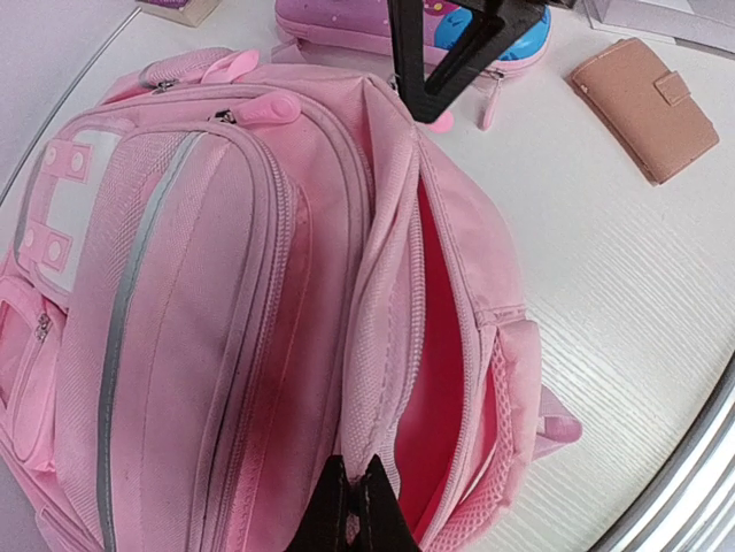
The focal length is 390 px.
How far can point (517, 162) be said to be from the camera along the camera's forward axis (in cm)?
24.4

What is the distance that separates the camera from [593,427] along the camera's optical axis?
205mm

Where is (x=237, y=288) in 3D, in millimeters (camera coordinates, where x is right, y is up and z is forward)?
(-46, -7, 145)

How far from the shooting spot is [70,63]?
0.385 meters

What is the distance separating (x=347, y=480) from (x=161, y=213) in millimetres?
143

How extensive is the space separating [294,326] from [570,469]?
202 mm

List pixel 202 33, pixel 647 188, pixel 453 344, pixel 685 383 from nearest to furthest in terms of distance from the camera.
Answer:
1. pixel 453 344
2. pixel 685 383
3. pixel 647 188
4. pixel 202 33

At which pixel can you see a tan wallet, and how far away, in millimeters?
[645,106], 209 millimeters

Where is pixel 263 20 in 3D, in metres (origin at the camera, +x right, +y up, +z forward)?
(-0.090, 0.238, 0.317)

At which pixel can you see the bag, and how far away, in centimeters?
(218,299), 14.8 centimeters

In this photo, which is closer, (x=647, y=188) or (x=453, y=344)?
(x=453, y=344)

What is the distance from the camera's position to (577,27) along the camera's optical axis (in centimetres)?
24.9

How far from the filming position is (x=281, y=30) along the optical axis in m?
0.308

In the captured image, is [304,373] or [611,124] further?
[611,124]

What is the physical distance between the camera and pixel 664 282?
0.208 m

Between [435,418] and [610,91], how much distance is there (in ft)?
0.822

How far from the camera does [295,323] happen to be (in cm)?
14.2

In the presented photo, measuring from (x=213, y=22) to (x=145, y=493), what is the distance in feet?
1.354

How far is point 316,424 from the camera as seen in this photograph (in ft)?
0.424
